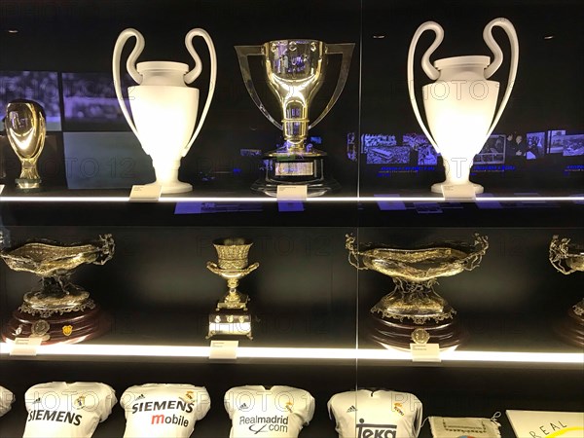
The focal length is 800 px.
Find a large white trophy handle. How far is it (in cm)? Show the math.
Position in the image: (425, 68)
Endpoints: (426, 21), (436, 151)
Apparent size = √((436 − 426)² + (151 − 21)²) = 130 px
Actual size ≈ 54.8 cm
Distance = focal length × actual size / apparent size = 800 × 54.8 / 130 = 337.2 cm
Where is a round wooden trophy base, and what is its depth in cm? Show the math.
Position in the image: (407, 327)
Endpoints: (367, 330), (466, 334)
Apparent size = √((466 − 367)² + (334 − 330)²) = 99 px
Actual size ≈ 42.5 cm
Distance = focal length × actual size / apparent size = 800 × 42.5 / 99 = 343.4 cm
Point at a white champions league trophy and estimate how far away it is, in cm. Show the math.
Position in the image: (460, 100)
Endpoints: (449, 186), (492, 20)
Apparent size = √((492 − 449)² + (186 − 20)²) = 171 px
Actual size ≈ 71.0 cm
Distance = focal length × actual size / apparent size = 800 × 71.0 / 171 = 332.2 cm
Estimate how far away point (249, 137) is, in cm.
382.8
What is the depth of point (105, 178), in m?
3.837
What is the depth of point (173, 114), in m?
3.416
